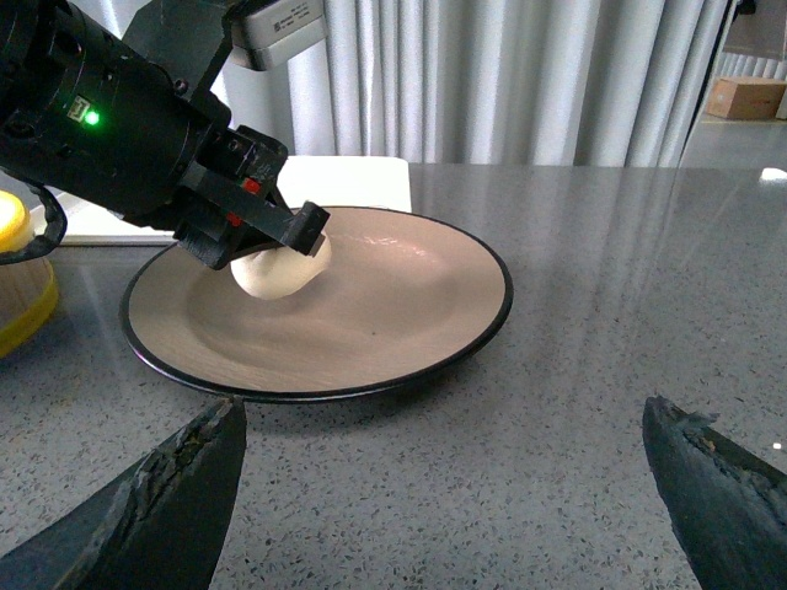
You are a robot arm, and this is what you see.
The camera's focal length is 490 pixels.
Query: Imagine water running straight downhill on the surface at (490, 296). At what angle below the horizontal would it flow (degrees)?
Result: Around 22°.
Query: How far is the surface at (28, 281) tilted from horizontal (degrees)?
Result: Around 90°.
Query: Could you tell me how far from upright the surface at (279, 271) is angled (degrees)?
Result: Around 8°.
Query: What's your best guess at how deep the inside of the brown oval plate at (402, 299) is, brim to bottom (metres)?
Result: Around 0.038 m.
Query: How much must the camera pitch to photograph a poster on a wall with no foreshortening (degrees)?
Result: Around 29°.
